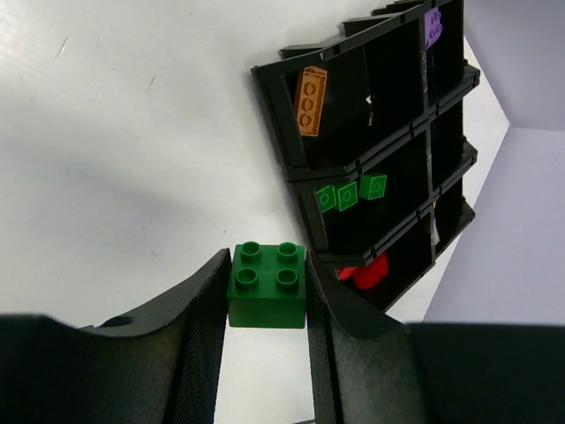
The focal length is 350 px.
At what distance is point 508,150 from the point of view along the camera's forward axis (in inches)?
30.64

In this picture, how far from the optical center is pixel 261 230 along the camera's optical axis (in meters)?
0.41

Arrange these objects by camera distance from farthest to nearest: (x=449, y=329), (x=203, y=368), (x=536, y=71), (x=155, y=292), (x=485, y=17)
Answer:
1. (x=536, y=71)
2. (x=485, y=17)
3. (x=155, y=292)
4. (x=203, y=368)
5. (x=449, y=329)

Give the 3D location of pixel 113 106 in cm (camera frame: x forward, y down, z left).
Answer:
(27.2, -8.5, 13.3)

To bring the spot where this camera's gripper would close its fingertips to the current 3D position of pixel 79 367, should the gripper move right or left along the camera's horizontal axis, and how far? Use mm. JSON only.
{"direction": "left", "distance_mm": 20}

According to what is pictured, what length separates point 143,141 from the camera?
294 mm

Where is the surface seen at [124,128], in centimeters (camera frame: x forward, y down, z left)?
(28.2, -7.0, 12.9)

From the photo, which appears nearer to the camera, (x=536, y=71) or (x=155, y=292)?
(x=155, y=292)

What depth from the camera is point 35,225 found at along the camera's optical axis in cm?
26.3

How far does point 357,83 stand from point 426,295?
527 mm

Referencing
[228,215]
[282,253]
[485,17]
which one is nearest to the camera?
[282,253]

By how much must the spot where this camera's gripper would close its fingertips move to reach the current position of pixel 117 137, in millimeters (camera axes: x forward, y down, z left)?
(132, -81, 128)

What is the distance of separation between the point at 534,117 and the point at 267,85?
67.6 cm

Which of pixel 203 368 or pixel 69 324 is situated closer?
pixel 203 368

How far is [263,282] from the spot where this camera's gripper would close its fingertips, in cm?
1.4

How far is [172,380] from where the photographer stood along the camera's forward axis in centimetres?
6.9

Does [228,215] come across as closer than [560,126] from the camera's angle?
Yes

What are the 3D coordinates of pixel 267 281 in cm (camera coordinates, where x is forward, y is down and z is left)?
(14.0, 2.7, 0.5)

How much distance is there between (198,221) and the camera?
0.35 meters

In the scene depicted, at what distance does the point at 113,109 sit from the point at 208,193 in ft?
0.38

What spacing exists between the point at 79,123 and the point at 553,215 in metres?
0.83

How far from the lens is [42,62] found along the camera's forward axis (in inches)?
9.33

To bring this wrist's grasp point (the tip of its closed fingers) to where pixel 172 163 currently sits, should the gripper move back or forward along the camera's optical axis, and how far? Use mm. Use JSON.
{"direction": "forward", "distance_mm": 167}

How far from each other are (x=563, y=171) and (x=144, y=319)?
0.88 meters

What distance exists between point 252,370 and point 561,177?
2.353ft

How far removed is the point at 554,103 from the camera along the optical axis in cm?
63.8

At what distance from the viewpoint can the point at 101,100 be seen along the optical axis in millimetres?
265
